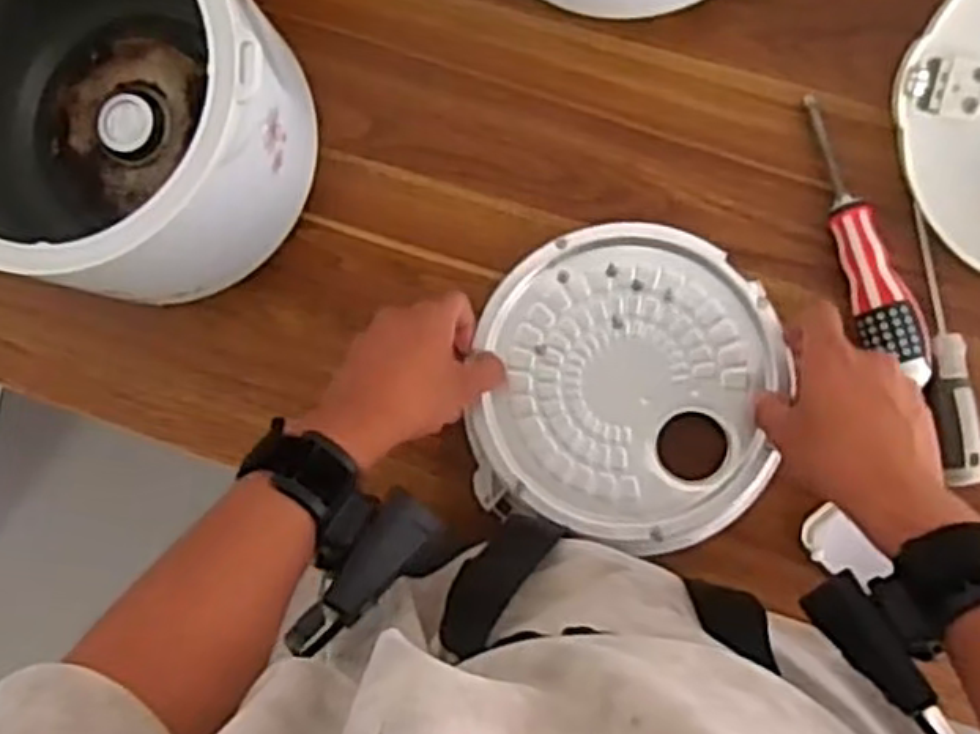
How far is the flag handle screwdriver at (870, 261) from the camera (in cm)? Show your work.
Edges: (803, 103), (931, 372)
Real size across the line of sight ≈ 17.4 cm
Size in the image = √((931 - 803)² + (372 - 103)²) = 298 px
Focal length ≈ 1010 px
Depth = focal length · real size / size in the image = 1010 · 17.4 / 298 = 59.0 cm
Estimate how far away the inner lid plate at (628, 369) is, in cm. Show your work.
Edges: (636, 221), (636, 556)
Real size across the line of sight ≈ 20.2 cm
Size in the image = 556 - 221 = 335 px
Depth = focal length · real size / size in the image = 1010 · 20.2 / 335 = 60.9 cm
